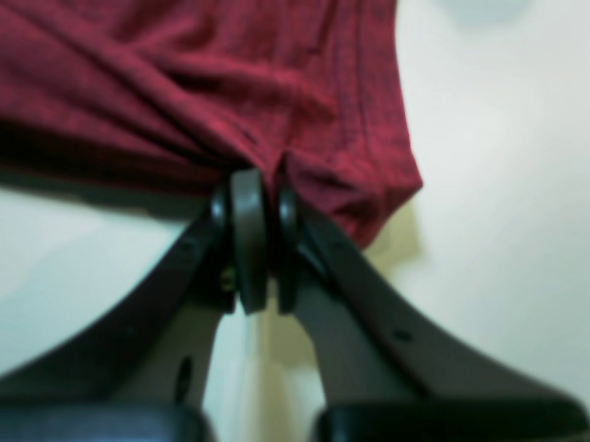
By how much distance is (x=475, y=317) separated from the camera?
15.6 cm

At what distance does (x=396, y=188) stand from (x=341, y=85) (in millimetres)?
46

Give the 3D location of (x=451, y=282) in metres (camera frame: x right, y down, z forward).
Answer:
(0.068, 0.027, 0.153)

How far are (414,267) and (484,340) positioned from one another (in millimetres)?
48

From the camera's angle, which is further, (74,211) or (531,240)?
(531,240)

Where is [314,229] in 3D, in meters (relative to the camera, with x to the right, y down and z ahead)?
(0.005, 0.002, 0.090)

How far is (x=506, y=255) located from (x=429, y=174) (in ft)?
0.179

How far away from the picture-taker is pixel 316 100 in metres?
0.129

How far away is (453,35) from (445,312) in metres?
0.124

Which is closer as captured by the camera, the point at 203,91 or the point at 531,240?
the point at 203,91

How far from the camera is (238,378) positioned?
0.397ft

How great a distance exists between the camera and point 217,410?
0.118m

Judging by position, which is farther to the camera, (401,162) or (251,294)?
(401,162)

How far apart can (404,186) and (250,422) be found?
0.104 metres

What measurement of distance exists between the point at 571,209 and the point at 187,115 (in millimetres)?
188

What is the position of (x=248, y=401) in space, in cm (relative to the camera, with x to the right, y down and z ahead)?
(-1.7, 6.6, 12.2)

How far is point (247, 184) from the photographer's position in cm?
9.4

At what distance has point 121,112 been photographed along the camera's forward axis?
0.105 m

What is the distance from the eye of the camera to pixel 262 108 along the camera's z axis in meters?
0.124

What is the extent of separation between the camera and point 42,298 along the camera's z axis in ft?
0.340

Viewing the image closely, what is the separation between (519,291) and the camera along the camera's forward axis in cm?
16.5
